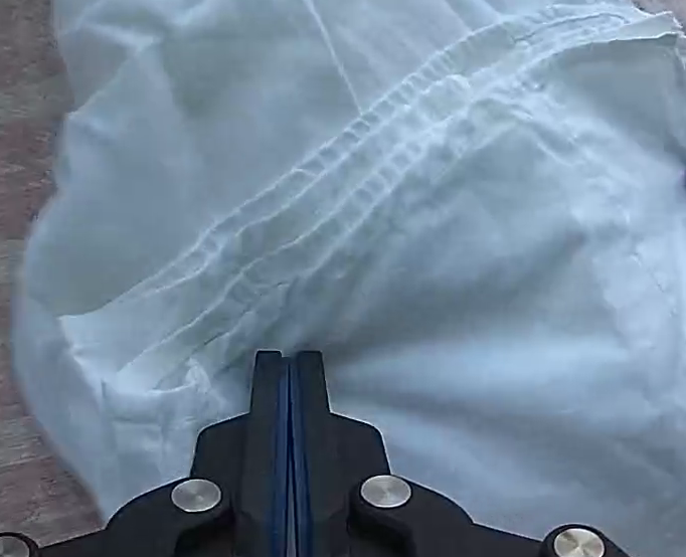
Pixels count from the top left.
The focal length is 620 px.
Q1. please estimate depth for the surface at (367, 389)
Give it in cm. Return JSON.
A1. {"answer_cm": 13.8}

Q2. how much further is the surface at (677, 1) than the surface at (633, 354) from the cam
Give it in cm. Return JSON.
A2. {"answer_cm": 13.1}

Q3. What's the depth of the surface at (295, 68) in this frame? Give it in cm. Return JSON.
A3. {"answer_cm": 14.3}

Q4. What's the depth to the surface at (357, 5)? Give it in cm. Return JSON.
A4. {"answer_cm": 15.2}

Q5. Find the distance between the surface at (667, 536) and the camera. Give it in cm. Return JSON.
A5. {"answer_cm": 15.5}

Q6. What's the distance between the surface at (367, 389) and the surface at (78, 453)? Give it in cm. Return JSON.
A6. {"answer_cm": 6.4}

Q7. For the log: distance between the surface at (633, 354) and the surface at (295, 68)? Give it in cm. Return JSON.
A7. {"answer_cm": 11.3}

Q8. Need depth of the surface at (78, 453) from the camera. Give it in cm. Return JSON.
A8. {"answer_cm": 11.7}

